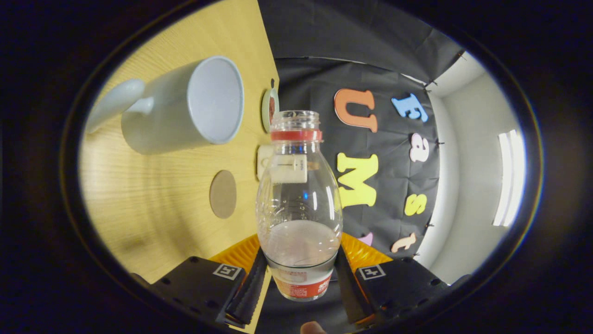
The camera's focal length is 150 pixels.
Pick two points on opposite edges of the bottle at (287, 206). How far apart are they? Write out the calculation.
Real span ~ 5.7 cm
Edge pixels: (256, 209), (340, 202)
Apparent span = sqrt((340 - 256)**2 + (209 - 202)**2) = 84 px
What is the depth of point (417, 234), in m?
0.966
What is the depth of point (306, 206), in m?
0.087
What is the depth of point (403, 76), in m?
0.845
